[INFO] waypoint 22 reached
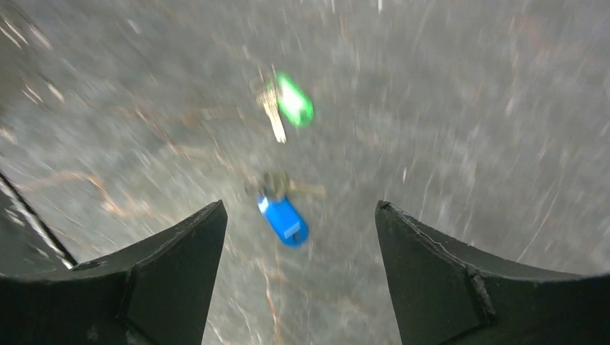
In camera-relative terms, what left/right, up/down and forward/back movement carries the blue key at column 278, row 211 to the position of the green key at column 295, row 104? Right by 12 millimetres, up by 85 millimetres and forward by 18 millimetres.
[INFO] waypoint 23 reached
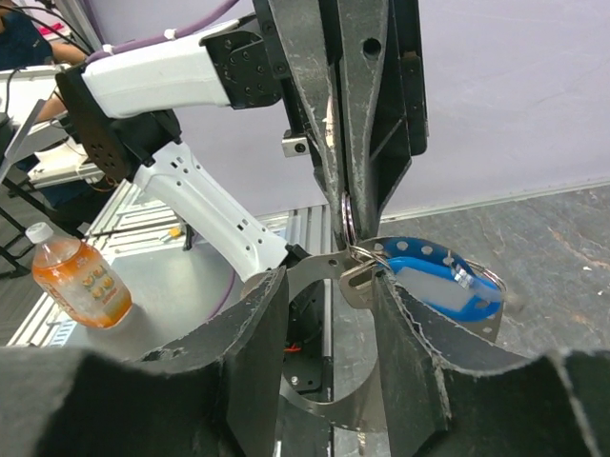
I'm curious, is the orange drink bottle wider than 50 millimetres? Yep.
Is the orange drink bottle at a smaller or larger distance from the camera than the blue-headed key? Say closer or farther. Farther.
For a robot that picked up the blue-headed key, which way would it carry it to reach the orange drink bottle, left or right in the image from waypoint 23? Left.
